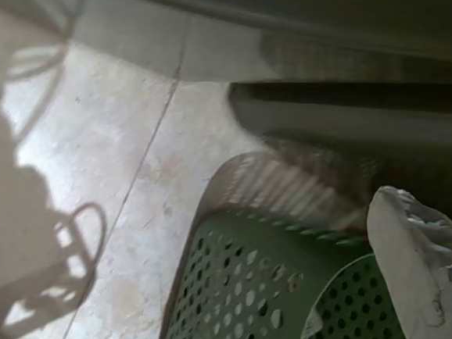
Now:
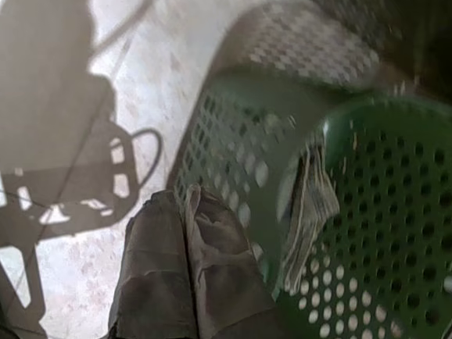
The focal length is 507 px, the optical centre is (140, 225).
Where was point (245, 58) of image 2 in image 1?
[225, 202]
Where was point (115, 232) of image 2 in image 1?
out of view
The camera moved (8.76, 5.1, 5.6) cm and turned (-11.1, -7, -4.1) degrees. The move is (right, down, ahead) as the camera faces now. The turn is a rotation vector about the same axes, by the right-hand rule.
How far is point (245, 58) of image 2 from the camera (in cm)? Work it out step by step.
In image 1: (225, 202)
Lens distortion: small
Without the rotation = (225, 202) rotated by (11.1, 7, 4.1) degrees = (299, 108)
Disparity in x = 299 - 245 = 54 px
Pixels from centre = 299 - 140 = 159 px
Depth = (focal length × move right - pixels from centre × move ahead) / disparity = (507 × 8.76 - 159 × 5.6) / 54 = (4441.32 - 890.4) / 54 = 3550.92 / 54 = 65.8 cm
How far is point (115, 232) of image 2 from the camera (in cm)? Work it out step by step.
In image 1: out of view, so can't triangulate
Depth ≈ 73.2 cm
